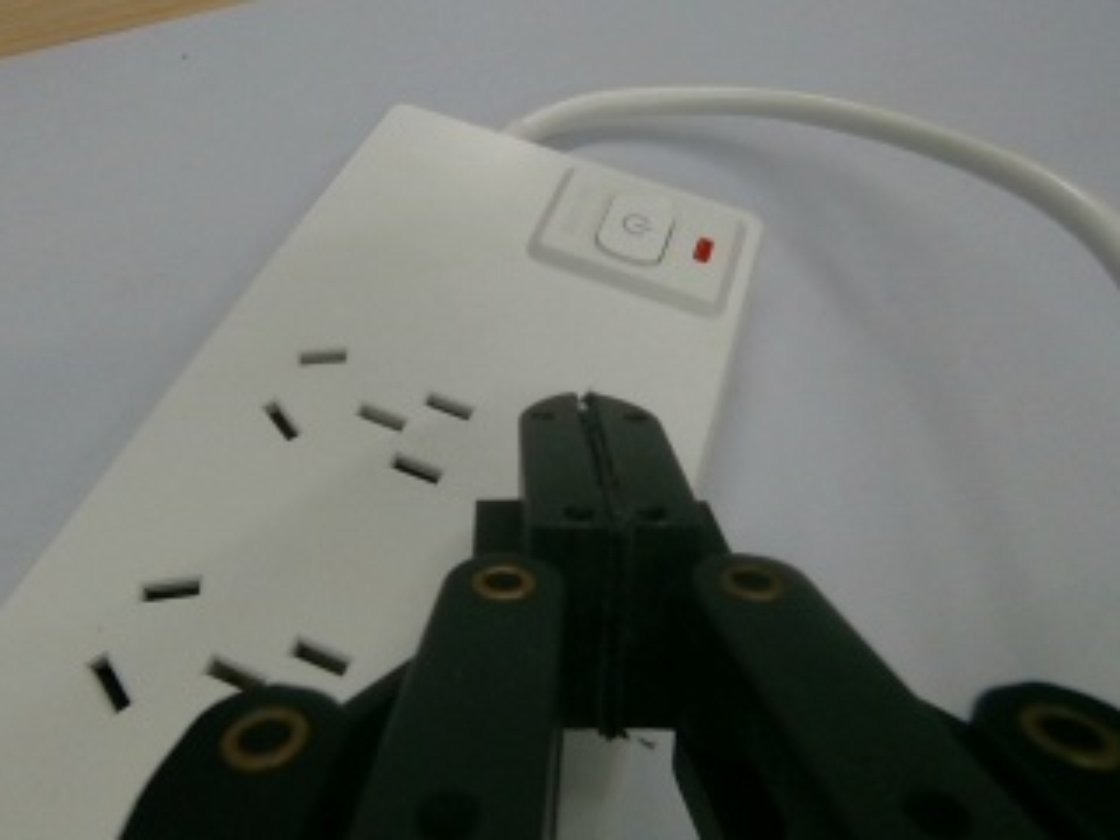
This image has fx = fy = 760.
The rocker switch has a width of 1.2 centimetres.
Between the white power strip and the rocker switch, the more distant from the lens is the rocker switch.
